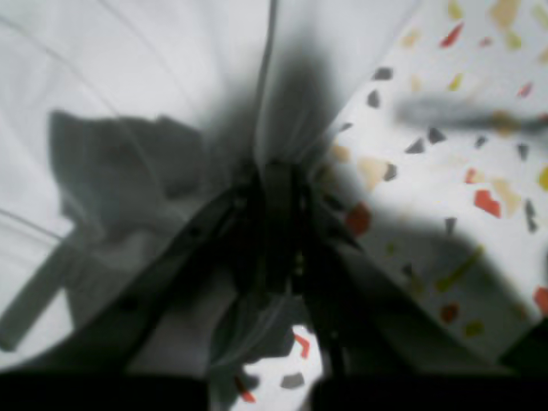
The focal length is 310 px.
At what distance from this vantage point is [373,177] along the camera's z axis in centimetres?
13.1

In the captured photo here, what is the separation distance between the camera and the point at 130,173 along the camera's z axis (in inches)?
4.52

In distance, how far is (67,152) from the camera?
11.3cm

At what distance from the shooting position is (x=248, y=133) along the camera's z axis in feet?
0.388

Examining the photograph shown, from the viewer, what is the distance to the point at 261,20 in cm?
11.4

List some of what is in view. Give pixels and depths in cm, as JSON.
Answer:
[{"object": "T-shirt", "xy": [100, 68], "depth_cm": 11.6}]

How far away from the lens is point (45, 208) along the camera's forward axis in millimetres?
113

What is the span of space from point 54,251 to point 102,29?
8.4cm

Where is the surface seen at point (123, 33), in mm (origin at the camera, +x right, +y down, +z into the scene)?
(-56, -64, 115)

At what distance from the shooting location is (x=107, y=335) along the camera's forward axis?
0.177ft

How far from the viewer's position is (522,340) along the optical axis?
14.0 cm

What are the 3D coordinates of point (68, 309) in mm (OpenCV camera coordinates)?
(-75, 38, 112)

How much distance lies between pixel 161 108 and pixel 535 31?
0.159m

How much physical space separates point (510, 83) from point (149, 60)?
0.149 m

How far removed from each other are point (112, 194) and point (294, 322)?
8.6cm
